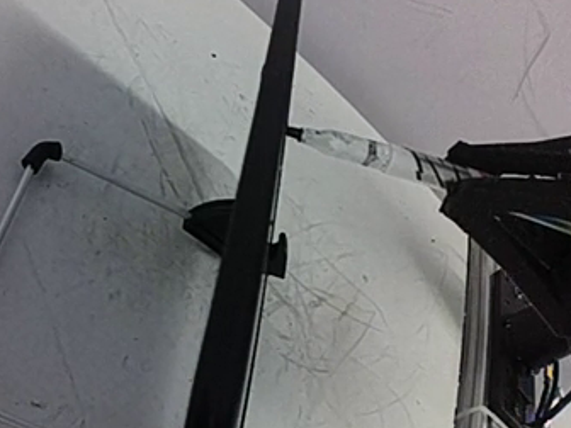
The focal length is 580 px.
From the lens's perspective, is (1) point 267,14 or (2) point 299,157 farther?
(1) point 267,14

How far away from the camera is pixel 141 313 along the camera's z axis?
29.7 centimetres

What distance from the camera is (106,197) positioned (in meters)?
0.324

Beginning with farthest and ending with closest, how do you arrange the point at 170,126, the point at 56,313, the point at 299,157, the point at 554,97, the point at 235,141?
the point at 554,97 → the point at 299,157 → the point at 235,141 → the point at 170,126 → the point at 56,313

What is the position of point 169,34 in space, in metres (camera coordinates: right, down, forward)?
(-0.095, -0.152, 0.464)

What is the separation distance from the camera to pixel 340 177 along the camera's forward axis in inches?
20.61

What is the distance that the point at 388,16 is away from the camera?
0.594 meters

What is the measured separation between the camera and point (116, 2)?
44.1cm

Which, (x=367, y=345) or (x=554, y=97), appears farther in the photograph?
(x=554, y=97)

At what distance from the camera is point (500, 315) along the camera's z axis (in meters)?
0.556

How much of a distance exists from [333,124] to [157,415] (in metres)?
0.377

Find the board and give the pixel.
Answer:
[255,231]

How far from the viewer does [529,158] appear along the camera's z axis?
0.195 meters

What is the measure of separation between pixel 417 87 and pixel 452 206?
1.509 ft

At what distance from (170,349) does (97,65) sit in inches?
8.20

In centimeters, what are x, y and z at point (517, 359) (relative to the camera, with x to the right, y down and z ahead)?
(23.0, 13.7, 52.5)

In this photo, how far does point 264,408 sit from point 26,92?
238mm

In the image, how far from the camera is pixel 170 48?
45.5 centimetres
